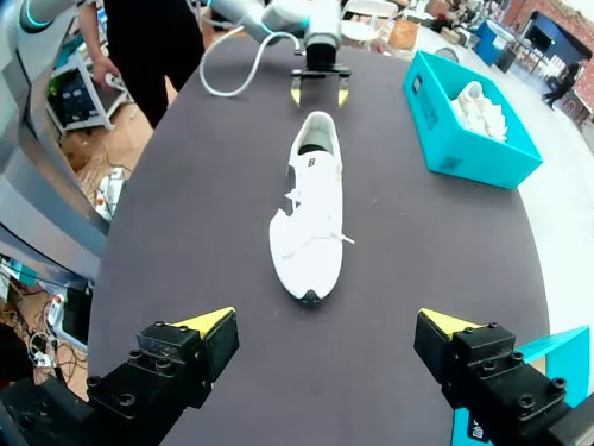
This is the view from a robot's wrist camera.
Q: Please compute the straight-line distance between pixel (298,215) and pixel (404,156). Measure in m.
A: 0.317
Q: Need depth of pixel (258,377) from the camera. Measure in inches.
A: 12.1
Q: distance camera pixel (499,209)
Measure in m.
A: 0.461
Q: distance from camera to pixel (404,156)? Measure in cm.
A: 50.6
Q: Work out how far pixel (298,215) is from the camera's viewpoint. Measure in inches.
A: 13.5
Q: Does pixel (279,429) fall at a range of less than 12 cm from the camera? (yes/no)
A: No.
